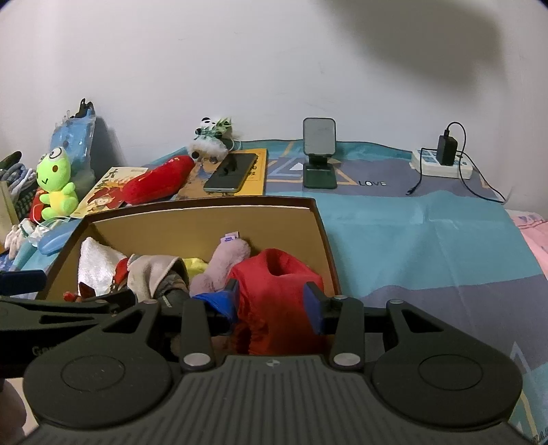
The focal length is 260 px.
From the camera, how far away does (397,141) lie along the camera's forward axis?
1.863ft

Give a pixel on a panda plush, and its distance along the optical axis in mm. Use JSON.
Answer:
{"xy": [211, 139], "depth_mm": 549}

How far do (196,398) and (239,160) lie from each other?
0.56m

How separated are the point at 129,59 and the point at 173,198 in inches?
15.90

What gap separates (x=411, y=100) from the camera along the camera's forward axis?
491 millimetres

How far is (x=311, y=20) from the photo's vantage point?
16.03 inches

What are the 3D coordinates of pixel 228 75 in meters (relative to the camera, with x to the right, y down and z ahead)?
(-0.106, -0.343, 0.509)

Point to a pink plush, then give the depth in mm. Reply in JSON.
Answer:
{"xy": [226, 260], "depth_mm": 268}

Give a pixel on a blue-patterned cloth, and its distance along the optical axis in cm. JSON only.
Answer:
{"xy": [411, 240], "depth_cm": 36.0}

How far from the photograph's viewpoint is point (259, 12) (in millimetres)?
404

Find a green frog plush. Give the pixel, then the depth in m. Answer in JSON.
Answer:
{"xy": [57, 185], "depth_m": 0.438}

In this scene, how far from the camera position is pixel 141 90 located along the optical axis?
1.737 ft

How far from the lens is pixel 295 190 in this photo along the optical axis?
1.605 feet

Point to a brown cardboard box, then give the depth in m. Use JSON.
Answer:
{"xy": [206, 212], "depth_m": 0.301}

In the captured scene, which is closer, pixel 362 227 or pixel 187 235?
pixel 187 235

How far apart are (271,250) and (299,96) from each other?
0.43 m

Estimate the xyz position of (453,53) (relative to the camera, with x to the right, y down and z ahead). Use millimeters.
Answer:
(421, -403, 383)

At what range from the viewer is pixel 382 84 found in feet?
1.58

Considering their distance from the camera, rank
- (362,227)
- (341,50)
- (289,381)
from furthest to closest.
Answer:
(341,50) > (362,227) > (289,381)

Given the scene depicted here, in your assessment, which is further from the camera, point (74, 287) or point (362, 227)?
point (362, 227)

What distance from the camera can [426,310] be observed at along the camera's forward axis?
0.879 ft

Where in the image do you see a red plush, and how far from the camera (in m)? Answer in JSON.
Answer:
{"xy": [158, 183], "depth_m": 0.479}

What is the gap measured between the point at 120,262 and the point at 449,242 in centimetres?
47.7
